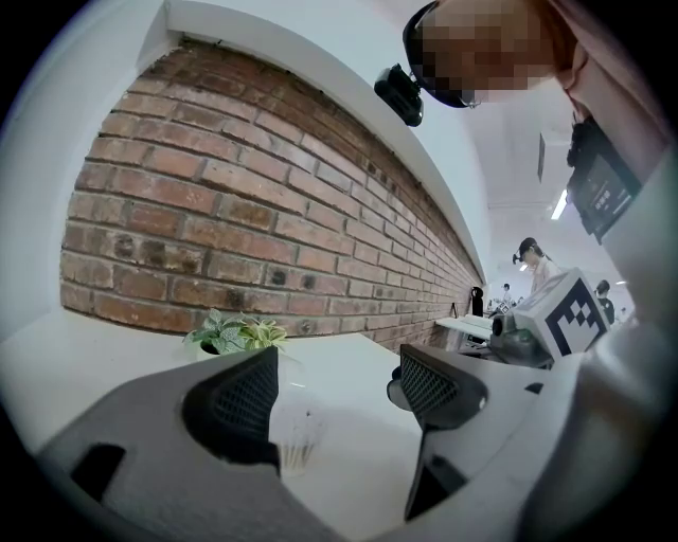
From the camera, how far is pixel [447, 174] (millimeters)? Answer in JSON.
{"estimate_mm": 567}
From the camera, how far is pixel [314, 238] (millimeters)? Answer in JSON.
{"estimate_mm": 390}
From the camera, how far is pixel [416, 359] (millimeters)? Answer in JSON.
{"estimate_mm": 75}
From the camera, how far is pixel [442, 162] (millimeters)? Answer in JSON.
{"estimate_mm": 525}
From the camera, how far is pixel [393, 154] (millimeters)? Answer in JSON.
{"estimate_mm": 551}
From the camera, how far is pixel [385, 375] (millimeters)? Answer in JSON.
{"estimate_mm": 296}
